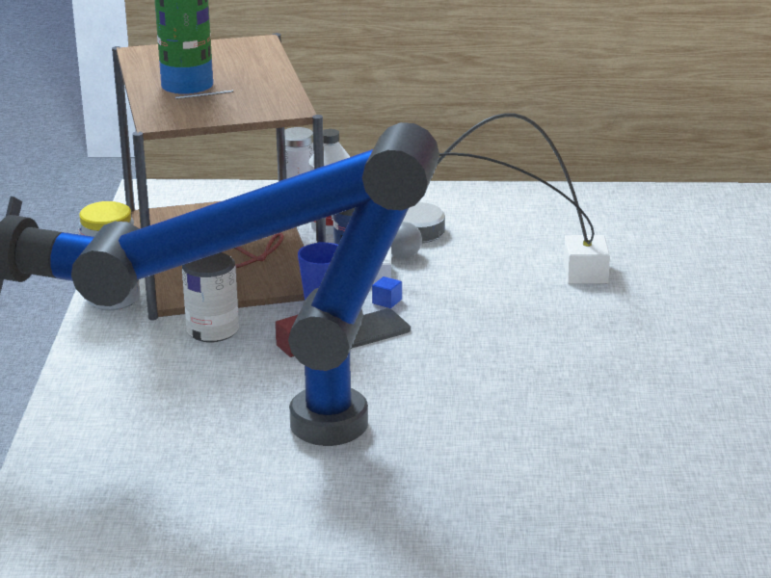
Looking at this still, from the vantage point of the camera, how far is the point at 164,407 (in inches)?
87.99

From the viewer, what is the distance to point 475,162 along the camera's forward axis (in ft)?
10.069

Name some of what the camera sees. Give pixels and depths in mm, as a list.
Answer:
- ball [407, 241]: 2575 mm

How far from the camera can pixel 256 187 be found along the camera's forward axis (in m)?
2.849

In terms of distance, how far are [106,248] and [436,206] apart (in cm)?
76.5

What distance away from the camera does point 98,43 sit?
4.538 meters

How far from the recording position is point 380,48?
2974mm

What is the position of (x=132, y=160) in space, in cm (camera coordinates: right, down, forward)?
(-69.6, -35.4, 467.9)

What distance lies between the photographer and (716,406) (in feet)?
7.302

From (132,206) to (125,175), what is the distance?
0.055m

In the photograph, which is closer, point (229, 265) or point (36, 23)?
point (229, 265)

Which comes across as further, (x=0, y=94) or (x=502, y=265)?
(x=0, y=94)

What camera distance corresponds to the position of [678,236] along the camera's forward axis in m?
2.669

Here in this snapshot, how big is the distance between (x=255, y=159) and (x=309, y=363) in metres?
1.041

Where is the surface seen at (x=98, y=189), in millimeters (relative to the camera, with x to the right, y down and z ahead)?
(-761, -265, 4512)

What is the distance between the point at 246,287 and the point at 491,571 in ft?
2.443

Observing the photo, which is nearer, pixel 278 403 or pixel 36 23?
pixel 278 403

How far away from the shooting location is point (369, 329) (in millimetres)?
2398
